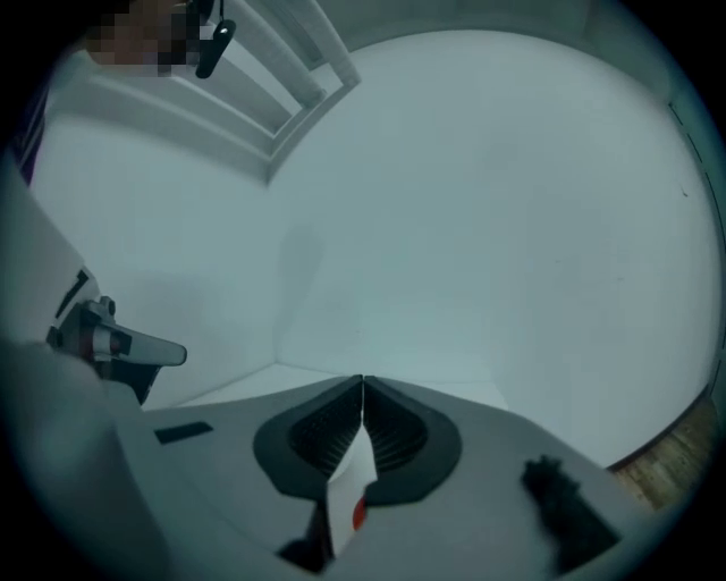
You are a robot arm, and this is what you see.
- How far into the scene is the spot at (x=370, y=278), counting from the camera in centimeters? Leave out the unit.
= 49.1
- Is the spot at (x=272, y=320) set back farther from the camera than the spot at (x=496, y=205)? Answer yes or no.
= yes
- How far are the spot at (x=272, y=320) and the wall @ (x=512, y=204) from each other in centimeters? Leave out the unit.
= 90.3
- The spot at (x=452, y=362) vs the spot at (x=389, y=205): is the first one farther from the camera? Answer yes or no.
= no
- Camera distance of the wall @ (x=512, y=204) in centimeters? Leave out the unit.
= 33.3
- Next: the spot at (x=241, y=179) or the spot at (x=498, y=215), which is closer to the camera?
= spot at (x=498, y=215)
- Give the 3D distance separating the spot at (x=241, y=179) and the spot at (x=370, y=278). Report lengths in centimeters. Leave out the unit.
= 71.2
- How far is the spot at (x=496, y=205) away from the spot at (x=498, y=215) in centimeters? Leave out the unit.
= 2.5
